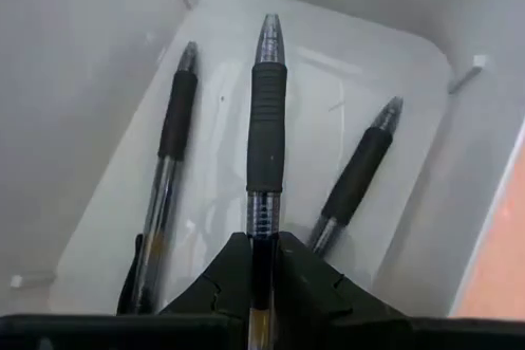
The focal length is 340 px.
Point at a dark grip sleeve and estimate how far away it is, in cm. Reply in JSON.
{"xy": [267, 95], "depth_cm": 9.4}
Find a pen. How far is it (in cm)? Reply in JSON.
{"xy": [350, 188], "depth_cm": 13.2}
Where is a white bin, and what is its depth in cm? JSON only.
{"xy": [26, 117], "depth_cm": 11.3}
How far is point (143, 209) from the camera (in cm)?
15.1
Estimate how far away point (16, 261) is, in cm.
13.1
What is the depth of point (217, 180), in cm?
14.8
